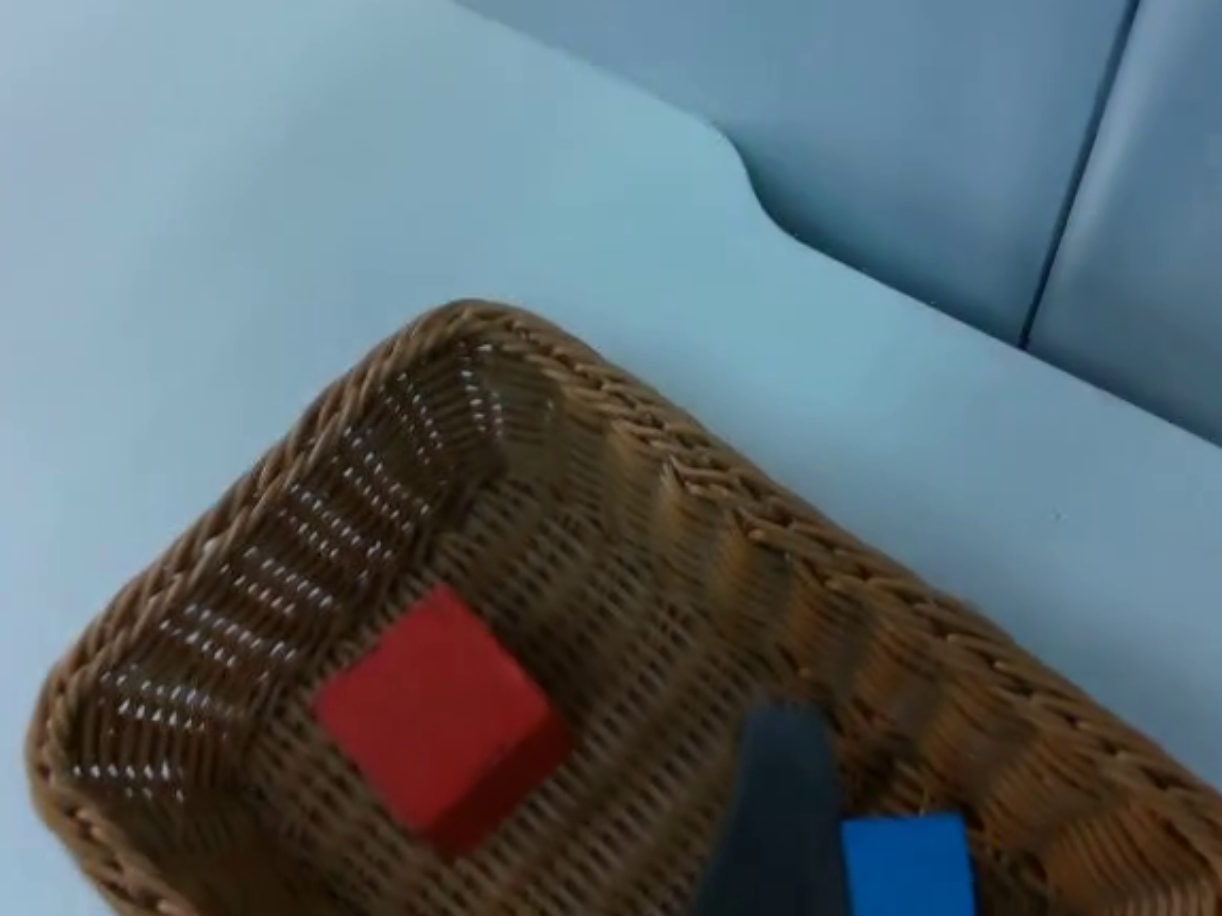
Question: If a horizontal line sweeps up the photo from its bottom edge, which would it touch first, the blue cube @ (908,868) or the red cube @ (436,713)?
A. the blue cube B. the red cube
Answer: A. the blue cube

Question: Sweeping a ruler's edge bottom-to-top across the picture, which object does it meet first, the blue cube @ (908,868) or the red cube @ (436,713)?
A. the red cube B. the blue cube
Answer: B. the blue cube

Question: To approach the red cube @ (436,713) from the side away from the blue cube @ (908,868), do I come in from the right or left, in the camera view?
A. left B. right
Answer: A. left

Question: If you cut the photo in half but wanted to keep the blue cube @ (908,868), which half would you keep, left or right?
A. right B. left
Answer: A. right

